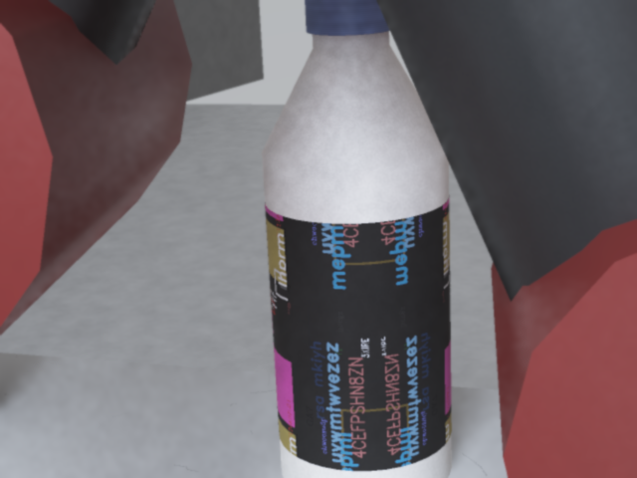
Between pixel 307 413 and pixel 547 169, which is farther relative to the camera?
pixel 307 413

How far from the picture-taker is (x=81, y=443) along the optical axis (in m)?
0.448

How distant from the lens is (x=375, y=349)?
373mm

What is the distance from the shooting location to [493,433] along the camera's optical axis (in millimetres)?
440

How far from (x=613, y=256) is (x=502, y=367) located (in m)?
0.050

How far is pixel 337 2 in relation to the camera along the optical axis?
35.6 cm

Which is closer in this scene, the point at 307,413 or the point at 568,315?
the point at 568,315

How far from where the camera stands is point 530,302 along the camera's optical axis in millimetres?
224

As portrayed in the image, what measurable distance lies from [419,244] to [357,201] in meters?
0.028

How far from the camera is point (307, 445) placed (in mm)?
392

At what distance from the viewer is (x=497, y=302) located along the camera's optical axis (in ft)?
0.911

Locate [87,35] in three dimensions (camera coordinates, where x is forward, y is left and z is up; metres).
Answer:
(0.229, 0.048, 0.042)

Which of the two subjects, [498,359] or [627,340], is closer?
[627,340]

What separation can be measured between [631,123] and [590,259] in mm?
26

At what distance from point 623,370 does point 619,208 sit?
0.102 feet

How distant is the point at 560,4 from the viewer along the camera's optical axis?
0.199 metres

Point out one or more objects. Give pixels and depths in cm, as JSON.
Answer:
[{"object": "bottle", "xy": [358, 260], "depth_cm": 36.3}]

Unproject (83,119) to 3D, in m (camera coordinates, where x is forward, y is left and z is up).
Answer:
(0.218, 0.046, 0.023)
